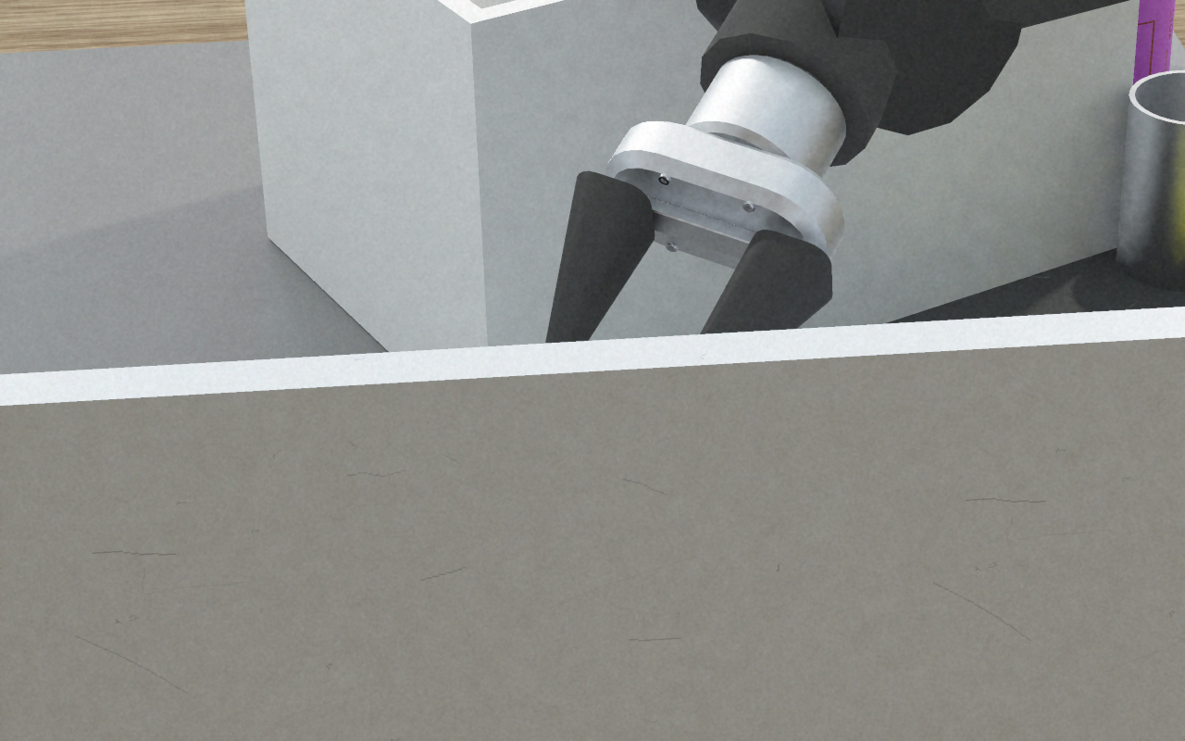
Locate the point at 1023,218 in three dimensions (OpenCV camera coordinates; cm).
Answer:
(22.3, -7.9, 143.0)

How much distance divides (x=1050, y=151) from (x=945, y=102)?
0.353 m

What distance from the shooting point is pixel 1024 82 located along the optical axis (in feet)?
4.557

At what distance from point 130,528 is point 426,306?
0.438 meters

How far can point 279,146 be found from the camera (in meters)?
1.458

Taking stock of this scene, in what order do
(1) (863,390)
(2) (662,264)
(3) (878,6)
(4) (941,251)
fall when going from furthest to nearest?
1. (4) (941,251)
2. (2) (662,264)
3. (3) (878,6)
4. (1) (863,390)

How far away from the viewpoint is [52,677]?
945mm

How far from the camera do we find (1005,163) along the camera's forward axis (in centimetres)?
140.7

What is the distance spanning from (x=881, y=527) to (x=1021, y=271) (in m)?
0.535

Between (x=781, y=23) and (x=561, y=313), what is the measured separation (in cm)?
14.2

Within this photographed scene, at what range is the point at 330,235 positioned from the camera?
1.428 m

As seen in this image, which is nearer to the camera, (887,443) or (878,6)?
(887,443)

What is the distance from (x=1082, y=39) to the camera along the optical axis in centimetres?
139.6

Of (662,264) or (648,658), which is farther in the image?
(662,264)

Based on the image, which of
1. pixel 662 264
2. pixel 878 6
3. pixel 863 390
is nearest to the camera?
pixel 863 390

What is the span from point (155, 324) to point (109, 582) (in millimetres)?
521

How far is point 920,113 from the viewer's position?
107.5 cm

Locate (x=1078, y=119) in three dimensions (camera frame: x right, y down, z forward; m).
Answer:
(0.250, -0.128, 1.420)

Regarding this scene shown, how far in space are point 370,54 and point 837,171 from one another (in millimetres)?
234

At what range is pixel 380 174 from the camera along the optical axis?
1.345m

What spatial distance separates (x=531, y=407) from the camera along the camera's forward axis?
90.4 cm

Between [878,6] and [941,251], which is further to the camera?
[941,251]

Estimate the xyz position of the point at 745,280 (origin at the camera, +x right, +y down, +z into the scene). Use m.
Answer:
(0.055, -0.032, 0.993)
